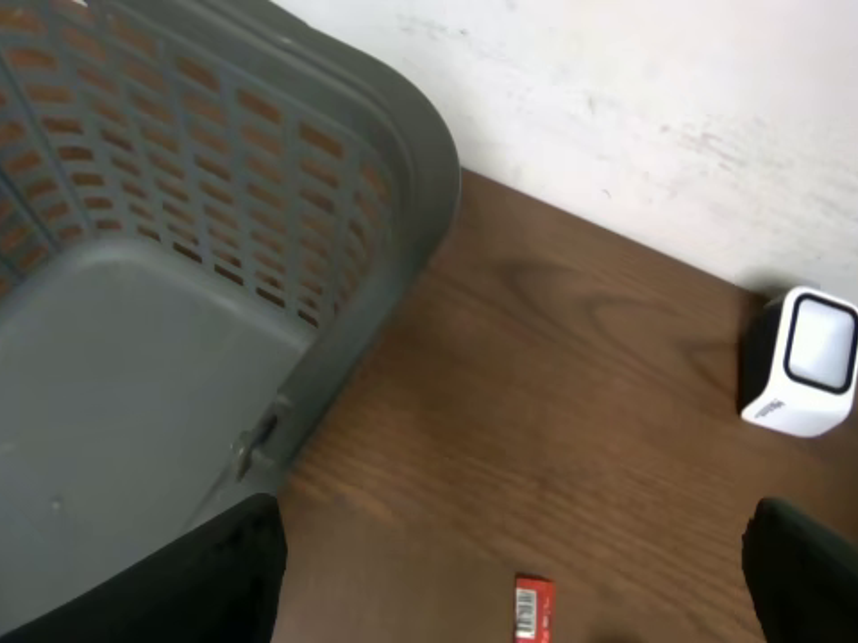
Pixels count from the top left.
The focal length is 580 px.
Centering the tool tip on the grey perforated plastic basket at (x=197, y=168) calls for a sideways translation of 8.0 inches to the left.
The range from the camera to the grey perforated plastic basket at (x=197, y=168) is 14.7 inches.
